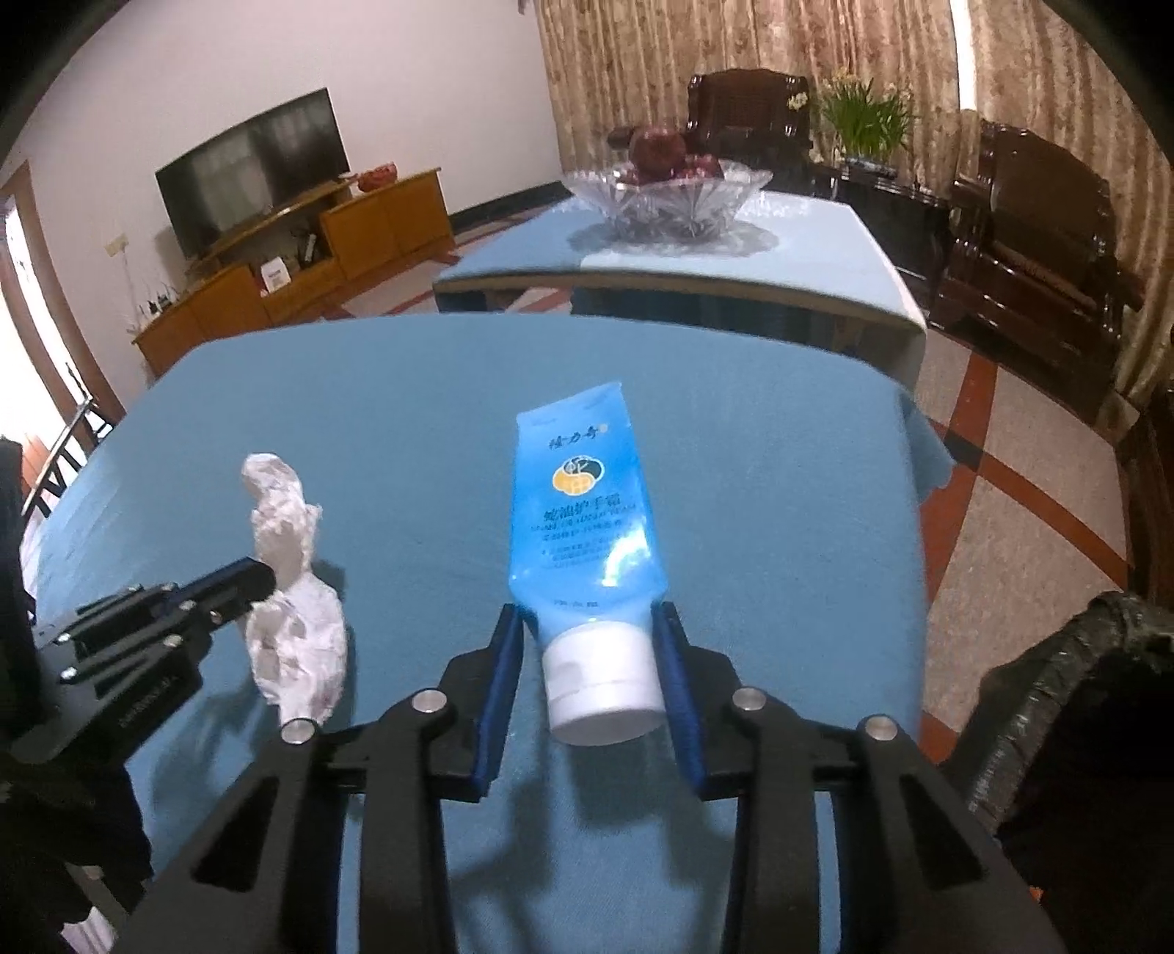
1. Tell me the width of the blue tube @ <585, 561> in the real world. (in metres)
Approximately 0.044 m
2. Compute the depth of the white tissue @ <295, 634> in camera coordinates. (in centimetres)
Approximately 13.9 cm
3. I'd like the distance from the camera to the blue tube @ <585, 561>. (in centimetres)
Approximately 12.9 cm
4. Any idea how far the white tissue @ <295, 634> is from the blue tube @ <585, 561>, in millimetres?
Approximately 115 mm
